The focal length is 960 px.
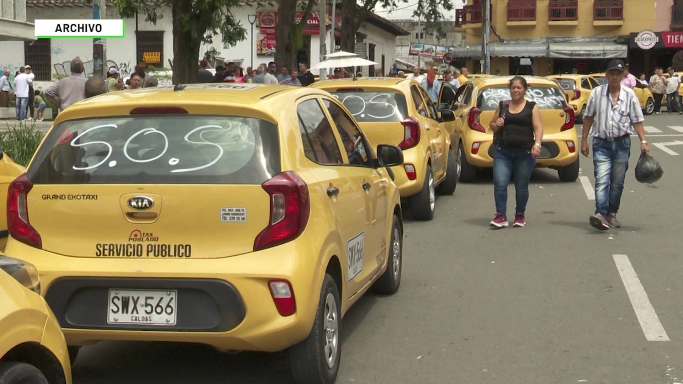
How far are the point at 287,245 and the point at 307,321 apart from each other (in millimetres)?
387

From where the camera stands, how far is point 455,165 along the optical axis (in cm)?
1345

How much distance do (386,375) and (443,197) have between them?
807 cm

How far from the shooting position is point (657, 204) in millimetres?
12305

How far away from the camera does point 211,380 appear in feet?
17.4

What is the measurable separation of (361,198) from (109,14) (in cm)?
3622

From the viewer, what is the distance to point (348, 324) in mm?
6535

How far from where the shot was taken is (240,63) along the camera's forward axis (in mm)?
41125

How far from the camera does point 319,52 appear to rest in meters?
38.9

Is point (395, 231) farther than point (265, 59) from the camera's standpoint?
No

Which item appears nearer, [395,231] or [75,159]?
[75,159]

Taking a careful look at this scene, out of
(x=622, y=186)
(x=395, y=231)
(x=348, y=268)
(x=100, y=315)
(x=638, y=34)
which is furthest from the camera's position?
(x=638, y=34)

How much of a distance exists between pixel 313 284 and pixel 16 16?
745 inches

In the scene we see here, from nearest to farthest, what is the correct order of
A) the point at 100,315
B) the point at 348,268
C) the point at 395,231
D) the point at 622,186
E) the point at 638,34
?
the point at 100,315 → the point at 348,268 → the point at 395,231 → the point at 622,186 → the point at 638,34

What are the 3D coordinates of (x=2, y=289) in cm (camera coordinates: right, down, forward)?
(-120, 34, 342)

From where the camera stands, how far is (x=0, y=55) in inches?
1670

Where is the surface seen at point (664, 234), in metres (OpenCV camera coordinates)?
(3.37, 0.44, 10.06)

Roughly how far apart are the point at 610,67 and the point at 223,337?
6490mm

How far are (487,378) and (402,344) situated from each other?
33.3 inches

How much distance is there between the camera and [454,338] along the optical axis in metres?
6.14

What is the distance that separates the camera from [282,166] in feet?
15.7

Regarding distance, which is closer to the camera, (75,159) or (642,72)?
(75,159)

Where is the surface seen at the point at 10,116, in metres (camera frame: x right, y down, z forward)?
(-10.93, -2.50, 31.84)
